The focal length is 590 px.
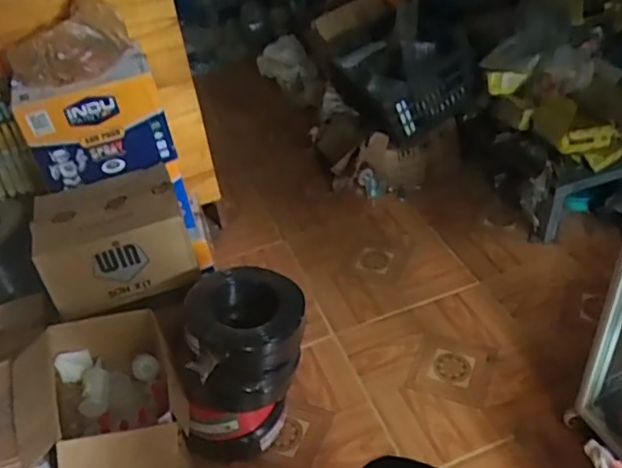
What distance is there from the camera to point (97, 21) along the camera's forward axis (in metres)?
1.203

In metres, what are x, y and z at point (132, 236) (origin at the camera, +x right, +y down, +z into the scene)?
(-0.340, 0.004, 1.126)

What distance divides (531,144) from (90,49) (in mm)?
1135

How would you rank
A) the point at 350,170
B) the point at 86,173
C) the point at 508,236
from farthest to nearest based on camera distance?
the point at 350,170
the point at 508,236
the point at 86,173

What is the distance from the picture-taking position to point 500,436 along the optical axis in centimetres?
119.7

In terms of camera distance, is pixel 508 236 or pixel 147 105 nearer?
pixel 147 105

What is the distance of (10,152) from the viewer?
130.0cm

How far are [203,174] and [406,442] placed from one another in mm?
903

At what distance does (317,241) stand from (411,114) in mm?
460

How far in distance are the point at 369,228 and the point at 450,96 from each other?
1.559 feet

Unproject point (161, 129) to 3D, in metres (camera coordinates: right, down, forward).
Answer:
(-0.320, -0.223, 1.264)

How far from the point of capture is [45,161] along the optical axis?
1.232m

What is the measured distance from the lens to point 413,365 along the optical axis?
133.7cm

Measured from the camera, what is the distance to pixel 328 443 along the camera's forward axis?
120.5cm

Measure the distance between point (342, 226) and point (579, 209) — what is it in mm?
650

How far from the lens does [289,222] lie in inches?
68.37

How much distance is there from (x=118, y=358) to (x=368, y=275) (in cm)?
68.6

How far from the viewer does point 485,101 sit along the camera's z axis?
5.915 ft

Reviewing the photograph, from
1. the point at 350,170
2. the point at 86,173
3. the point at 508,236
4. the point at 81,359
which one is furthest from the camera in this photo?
the point at 350,170

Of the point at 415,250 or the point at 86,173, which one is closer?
the point at 86,173

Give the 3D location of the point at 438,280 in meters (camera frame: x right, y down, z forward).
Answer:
(0.334, 0.122, 1.551)

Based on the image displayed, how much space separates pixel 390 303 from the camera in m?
1.493

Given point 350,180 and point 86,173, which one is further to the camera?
point 350,180
